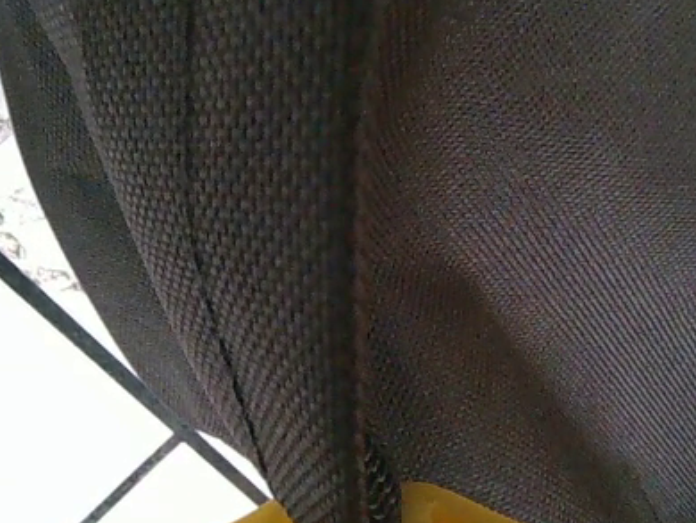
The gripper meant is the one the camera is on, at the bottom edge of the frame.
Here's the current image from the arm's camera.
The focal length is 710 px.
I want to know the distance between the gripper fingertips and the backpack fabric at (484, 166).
0.081 meters.

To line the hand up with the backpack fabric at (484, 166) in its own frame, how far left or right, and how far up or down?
Right: 0.025 meters, then up: 0.025 meters.

